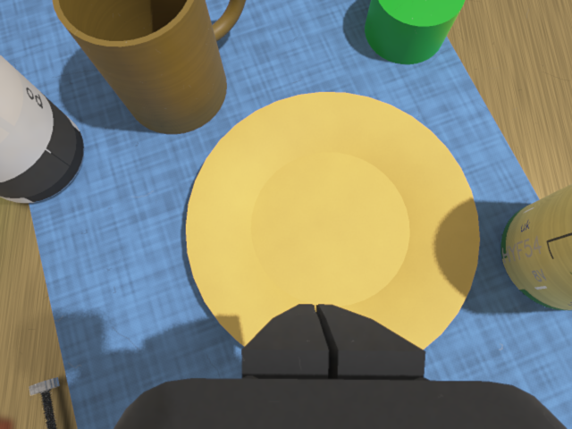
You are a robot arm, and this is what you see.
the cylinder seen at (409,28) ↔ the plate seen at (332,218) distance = 0.128 metres
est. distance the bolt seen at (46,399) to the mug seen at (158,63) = 0.192 metres
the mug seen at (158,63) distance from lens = 0.202 metres
